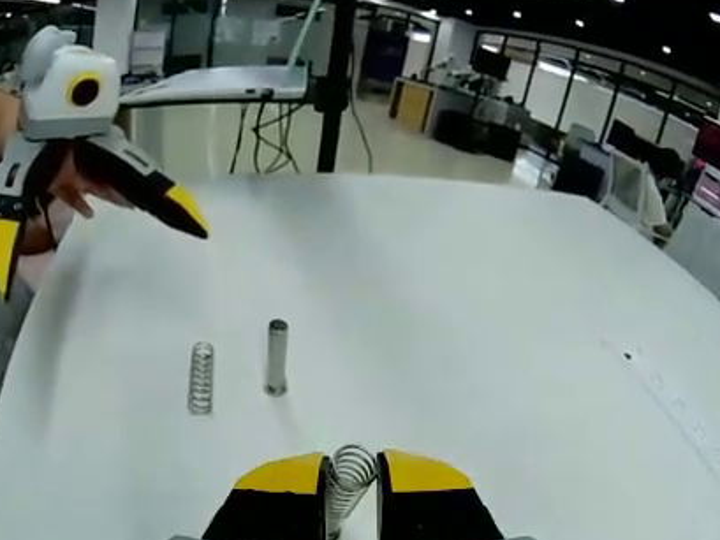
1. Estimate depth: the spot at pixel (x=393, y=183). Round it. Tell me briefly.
Close to 26 in.
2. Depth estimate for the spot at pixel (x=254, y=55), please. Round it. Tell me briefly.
Estimated at 178 in.
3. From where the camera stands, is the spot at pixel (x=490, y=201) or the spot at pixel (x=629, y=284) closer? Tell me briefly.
The spot at pixel (x=629, y=284).
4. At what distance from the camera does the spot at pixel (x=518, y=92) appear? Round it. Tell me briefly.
209 in from the camera.
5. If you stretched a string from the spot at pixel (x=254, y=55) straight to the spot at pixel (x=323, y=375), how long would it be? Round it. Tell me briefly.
Roughly 216 in.
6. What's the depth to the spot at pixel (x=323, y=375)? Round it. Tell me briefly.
That's 10 in.
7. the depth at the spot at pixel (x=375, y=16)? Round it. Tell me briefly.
The spot at pixel (x=375, y=16) sits about 197 in away.
